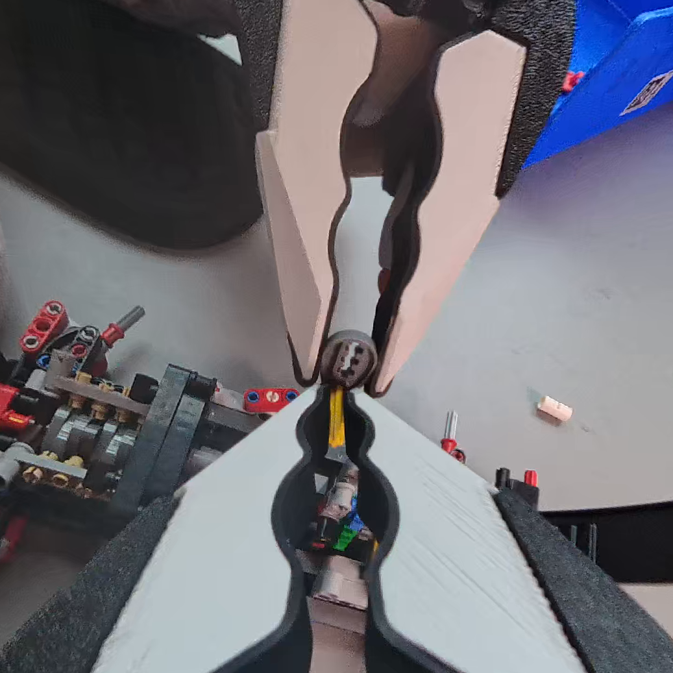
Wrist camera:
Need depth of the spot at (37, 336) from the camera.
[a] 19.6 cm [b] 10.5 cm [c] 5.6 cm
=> [a] 19.6 cm
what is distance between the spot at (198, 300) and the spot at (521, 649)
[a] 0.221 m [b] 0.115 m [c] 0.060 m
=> [a] 0.221 m
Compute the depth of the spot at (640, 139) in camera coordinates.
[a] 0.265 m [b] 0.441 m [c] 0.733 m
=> [b] 0.441 m
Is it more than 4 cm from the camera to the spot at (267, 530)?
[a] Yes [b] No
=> [a] Yes
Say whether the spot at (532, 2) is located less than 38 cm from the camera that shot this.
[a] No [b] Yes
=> [b] Yes
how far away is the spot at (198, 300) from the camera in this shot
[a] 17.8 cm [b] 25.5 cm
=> [b] 25.5 cm
